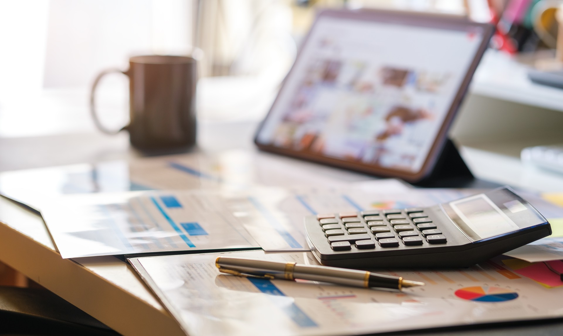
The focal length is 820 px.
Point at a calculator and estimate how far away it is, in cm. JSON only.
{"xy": [427, 232], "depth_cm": 55.9}
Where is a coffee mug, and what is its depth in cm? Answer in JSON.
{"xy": [157, 102], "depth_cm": 78.8}
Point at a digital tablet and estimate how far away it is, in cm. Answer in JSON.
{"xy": [374, 91], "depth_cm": 78.1}
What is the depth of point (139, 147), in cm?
81.0
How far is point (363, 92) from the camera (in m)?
0.786
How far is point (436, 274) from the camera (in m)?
0.544
